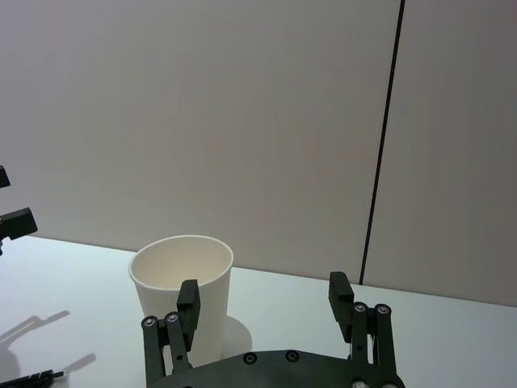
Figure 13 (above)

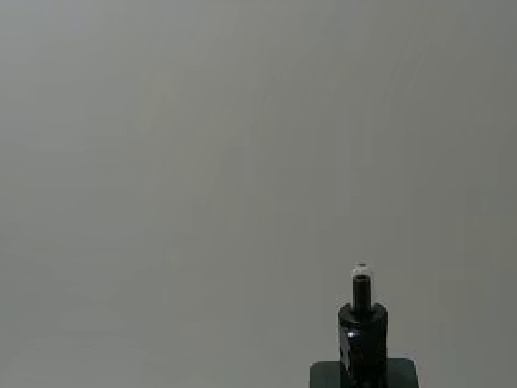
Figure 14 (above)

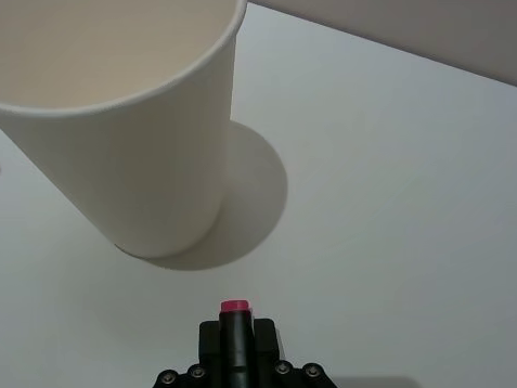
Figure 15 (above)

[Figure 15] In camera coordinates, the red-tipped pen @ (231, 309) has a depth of 161 millimeters.
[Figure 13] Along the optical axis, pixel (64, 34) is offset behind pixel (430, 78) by 83 millimeters.
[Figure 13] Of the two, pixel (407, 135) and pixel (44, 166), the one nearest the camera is pixel (407, 135).
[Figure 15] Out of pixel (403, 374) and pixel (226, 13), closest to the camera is pixel (226, 13).
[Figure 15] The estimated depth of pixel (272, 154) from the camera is 232 millimeters.
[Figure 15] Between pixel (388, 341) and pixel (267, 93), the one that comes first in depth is pixel (388, 341).
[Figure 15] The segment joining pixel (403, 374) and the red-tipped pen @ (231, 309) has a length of 80 millimeters.
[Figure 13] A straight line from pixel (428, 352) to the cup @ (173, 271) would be 272 millimeters long.
